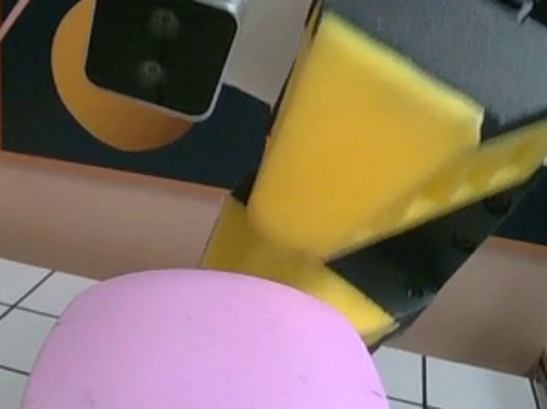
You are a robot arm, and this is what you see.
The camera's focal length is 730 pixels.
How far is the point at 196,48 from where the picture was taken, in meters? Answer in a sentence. The point at 196,48 sits 0.212 meters from the camera.
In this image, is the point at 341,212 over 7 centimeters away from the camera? yes
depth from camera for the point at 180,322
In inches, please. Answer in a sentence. The distance from the camera to the point at 180,322 is 3.2 inches.
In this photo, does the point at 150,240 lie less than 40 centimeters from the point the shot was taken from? no
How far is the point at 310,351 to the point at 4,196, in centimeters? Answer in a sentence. distance from the point at 310,351 to the point at 4,196 is roughly 82.0 centimeters
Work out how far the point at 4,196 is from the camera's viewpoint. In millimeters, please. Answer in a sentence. The estimated depth of the point at 4,196 from the camera is 832 millimeters.
